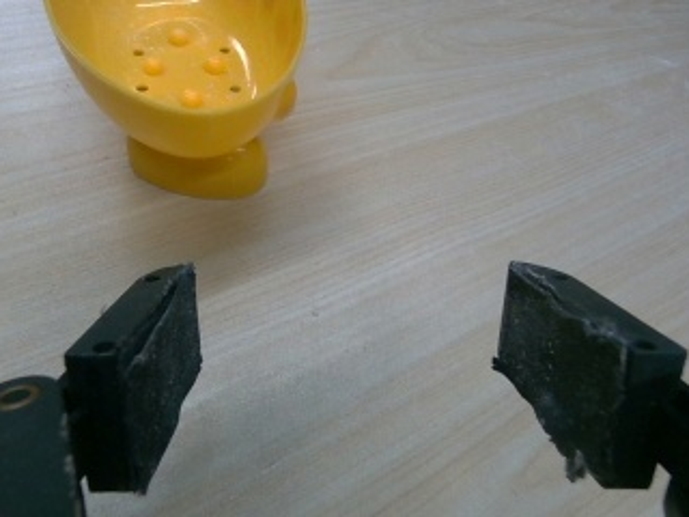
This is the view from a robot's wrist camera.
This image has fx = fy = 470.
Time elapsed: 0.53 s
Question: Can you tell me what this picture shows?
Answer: A yellow, footed dish with small holes and raised bumps inside sits on a light wood-grain surface, with two dark, worn gripper fingers in the foreground.

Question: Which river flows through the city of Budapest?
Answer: The Danube

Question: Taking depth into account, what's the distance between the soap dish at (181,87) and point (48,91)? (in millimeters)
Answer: about 60 millimetres

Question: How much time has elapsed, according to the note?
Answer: The elapsed time is 0.53 s.

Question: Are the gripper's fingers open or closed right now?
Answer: The gripper's fingers are open, with a wide gap between them.

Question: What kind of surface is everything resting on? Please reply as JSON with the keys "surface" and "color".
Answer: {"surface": "wood-grain tabletop", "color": "light beige"}

